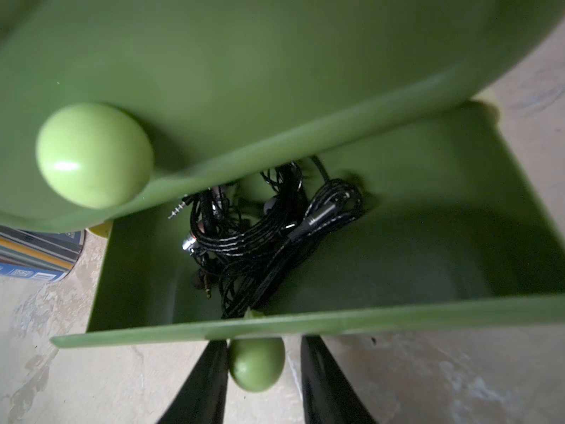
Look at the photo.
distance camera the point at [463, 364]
about 108 mm
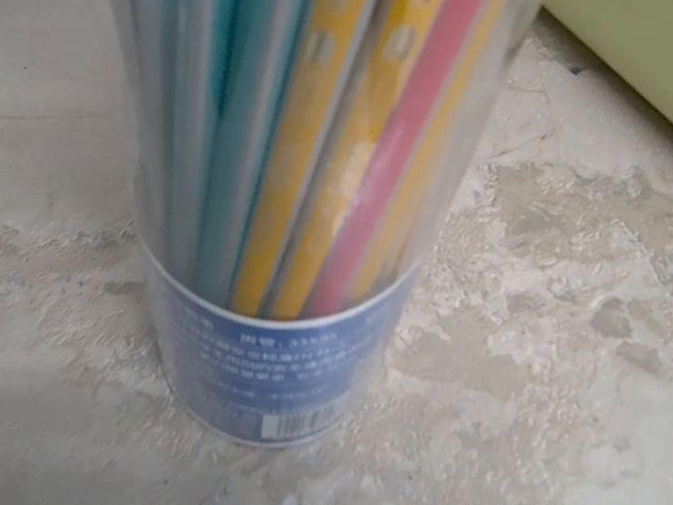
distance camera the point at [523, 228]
about 223 mm
